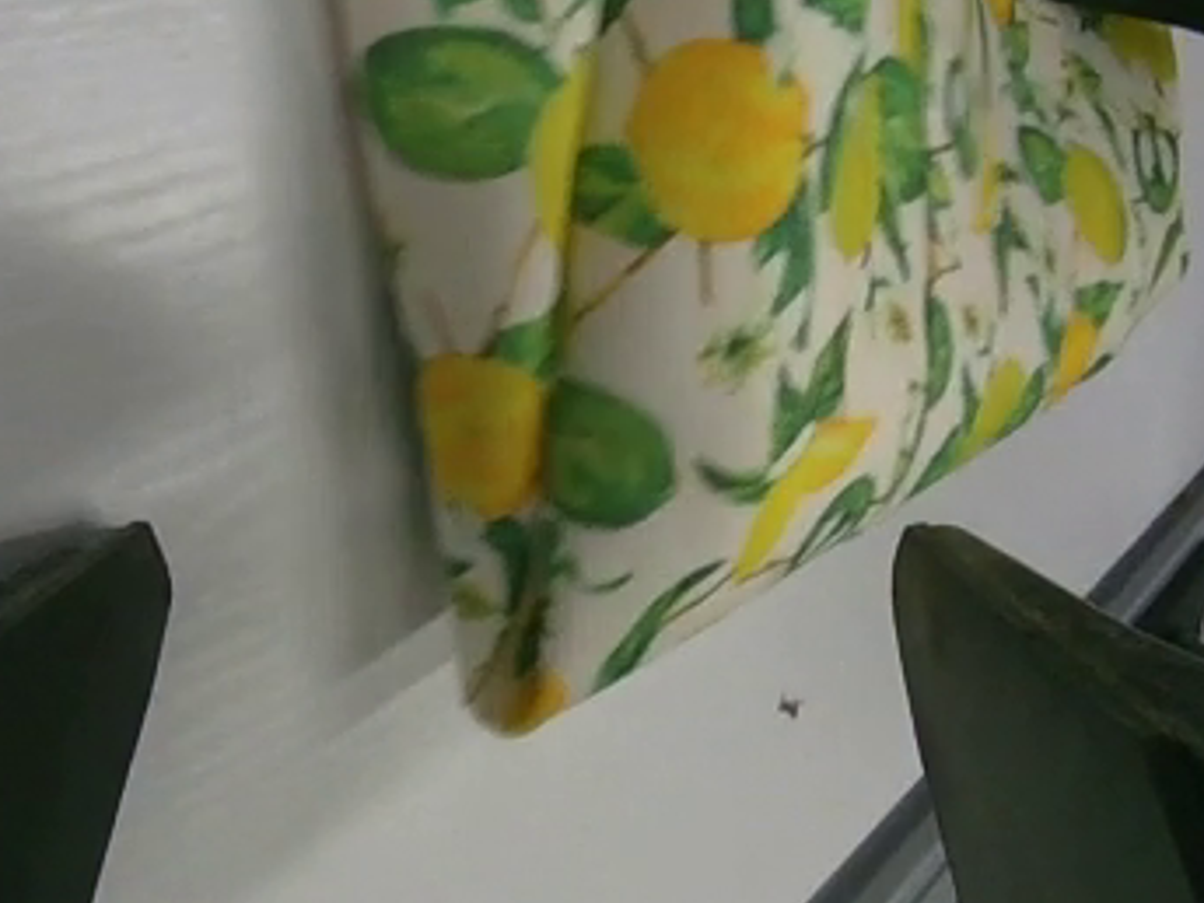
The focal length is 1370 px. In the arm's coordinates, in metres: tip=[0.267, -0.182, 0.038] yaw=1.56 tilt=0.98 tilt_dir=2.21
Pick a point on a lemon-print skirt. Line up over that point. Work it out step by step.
Lemon-print skirt: at (761, 197)
Going straight down, the gripper lands at: (321, 473)
Offset right in the image ≈ 0.041 m
Offset up in the image ≈ 0.032 m
Image right, in the arm's axes = (cos(yaw), sin(yaw)) = (cos(1.56), sin(1.56)) = (0.011, 1.000)
Image up, in the arm's axes = (-sin(yaw), cos(yaw)) = (-1.000, 0.011)
Move = offset right · image right + offset up · image up = 0.041 · (0.011, 1.000) + 0.032 · (-1.000, 0.011) = (-0.032, 0.041) m
Target = tip + move = (0.267, -0.182) + (-0.032, 0.041) = (0.235, -0.141) m
Distance to move = √((-0.032)² + 0.041²) = 0.052 m
Lined up to begin with (within 0.02 m)? 0.052 ≥ 0.02, so no
